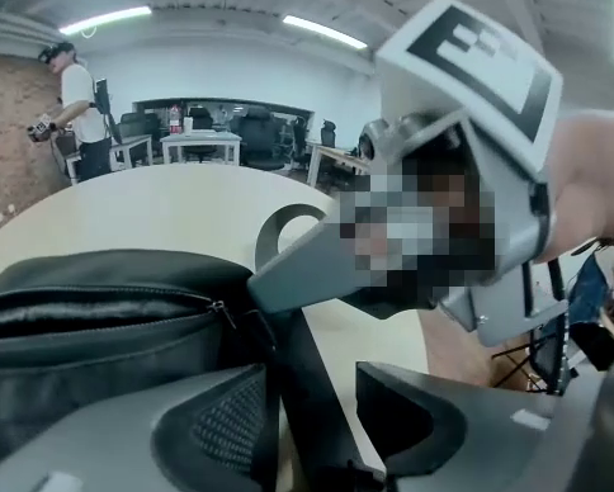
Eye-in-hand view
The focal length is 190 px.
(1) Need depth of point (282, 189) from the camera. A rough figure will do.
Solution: 49 centimetres
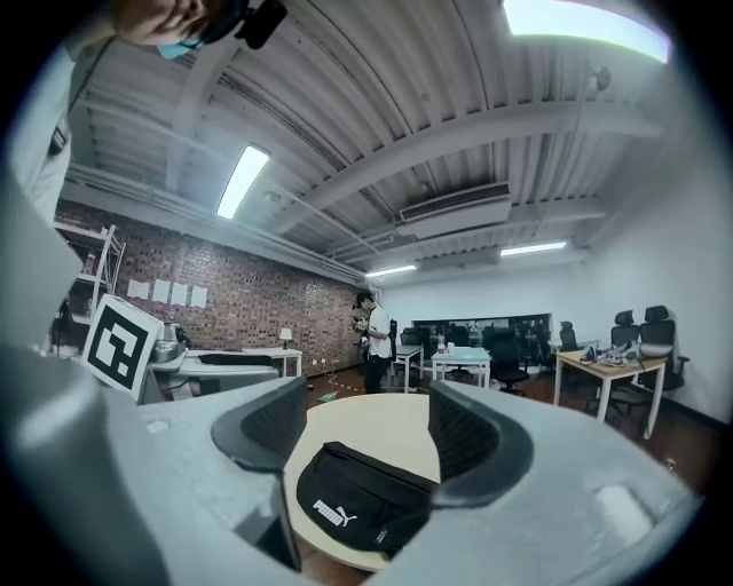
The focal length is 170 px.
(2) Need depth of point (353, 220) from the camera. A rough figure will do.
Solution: 277 centimetres
